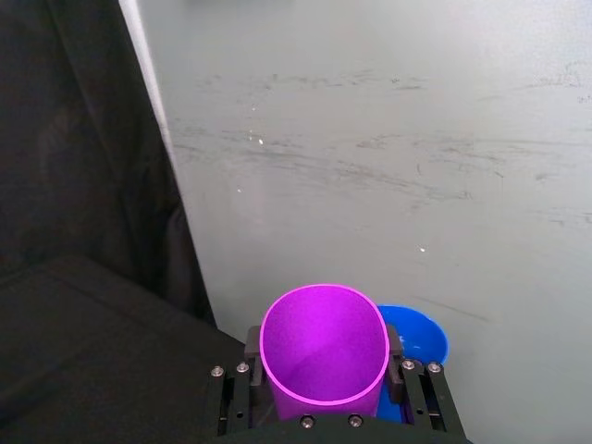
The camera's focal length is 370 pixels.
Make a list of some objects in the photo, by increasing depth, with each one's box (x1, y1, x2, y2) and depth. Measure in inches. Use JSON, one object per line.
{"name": "black cloth", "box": [0, 257, 243, 444], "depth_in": 18.4}
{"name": "black cloth", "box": [0, 0, 214, 324], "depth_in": 28.0}

